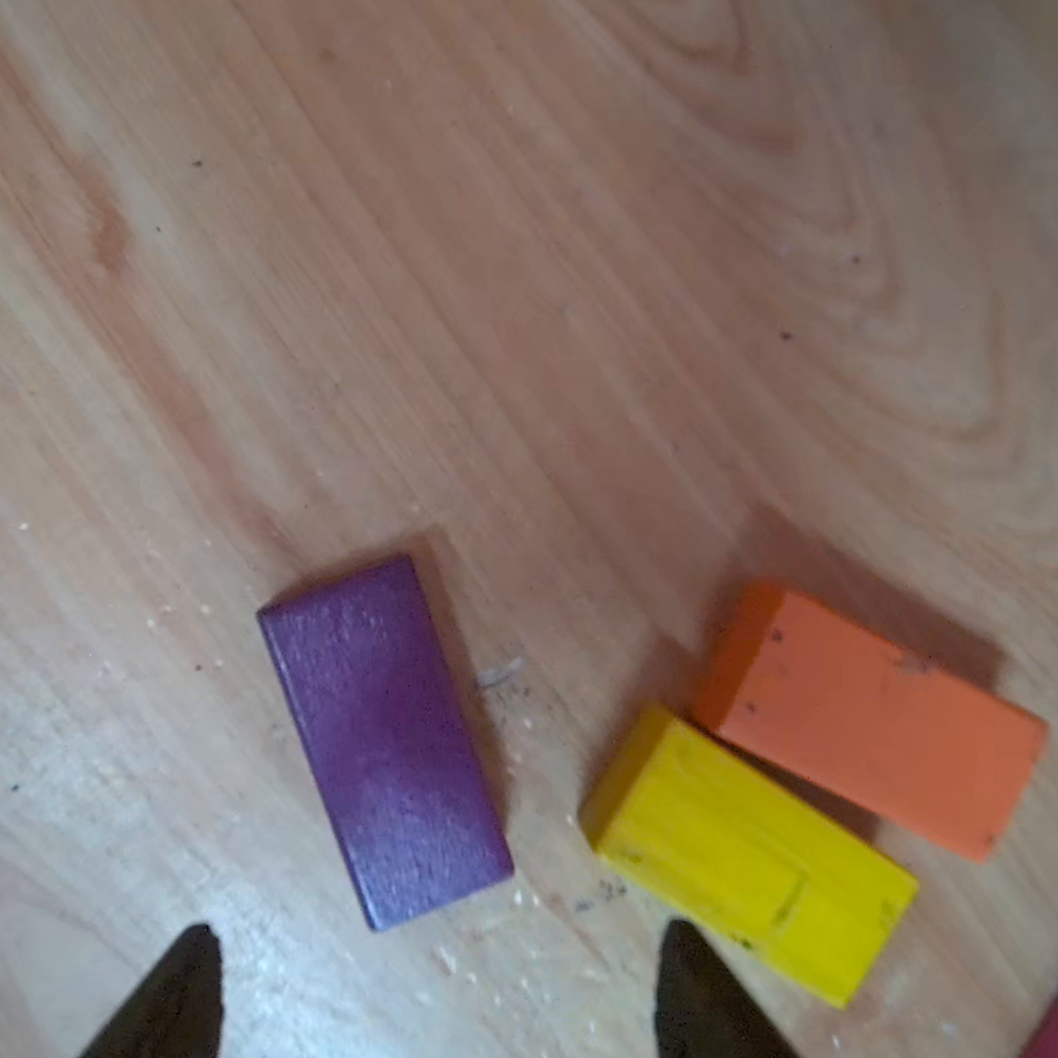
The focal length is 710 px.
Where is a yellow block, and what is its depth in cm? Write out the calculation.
Location: (693, 824)
Edges: (609, 769), (884, 943)
Size in pixels = sqrt((884 - 609)**2 + (943 - 769)**2) = 325 px
Physical size ~ 6.3 cm
Depth = focal length * physical size / size in pixels = 710 * 6.3 / 325 = 13.8 cm
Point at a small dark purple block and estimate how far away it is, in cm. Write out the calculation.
Location: (351, 636)
Edges: (332, 582), (446, 903)
Size in pixels = sqrt((446 - 332)**2 + (903 - 582)**2) = 341 px
Physical size ~ 5.9 cm
Depth = focal length * physical size / size in pixels = 710 * 5.9 / 341 = 12.3 cm
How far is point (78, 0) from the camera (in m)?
0.128
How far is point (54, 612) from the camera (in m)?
0.135
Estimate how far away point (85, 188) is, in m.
0.130
